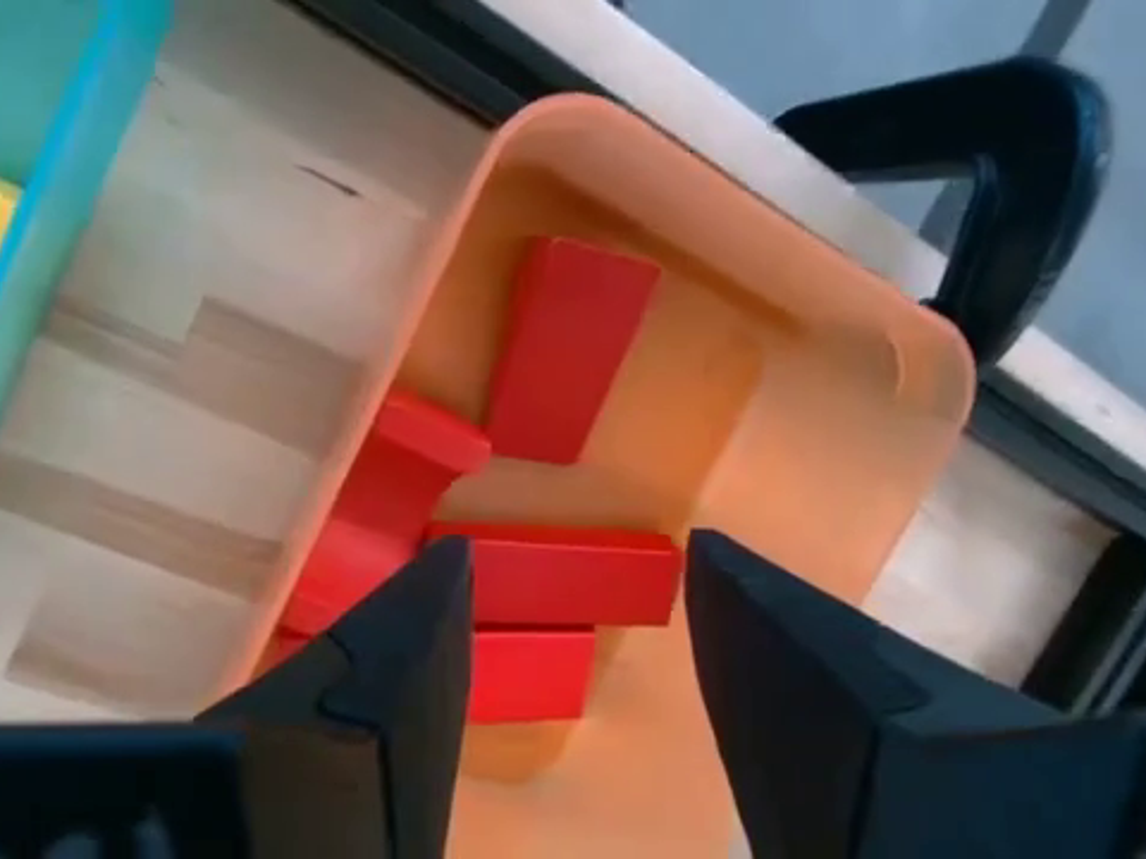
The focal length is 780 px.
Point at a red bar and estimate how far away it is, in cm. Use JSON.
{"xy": [586, 285], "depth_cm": 19.1}
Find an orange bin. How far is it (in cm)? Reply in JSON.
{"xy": [781, 416], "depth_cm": 23.3}
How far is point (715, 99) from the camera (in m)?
0.211
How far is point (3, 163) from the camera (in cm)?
17.2
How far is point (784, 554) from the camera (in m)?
0.210
